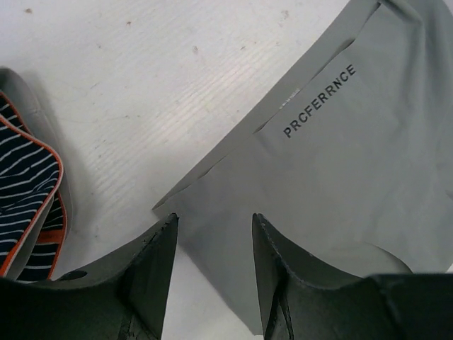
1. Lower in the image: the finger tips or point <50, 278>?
Point <50, 278>.
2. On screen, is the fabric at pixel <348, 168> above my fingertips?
Yes.
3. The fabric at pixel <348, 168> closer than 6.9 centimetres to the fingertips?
No.
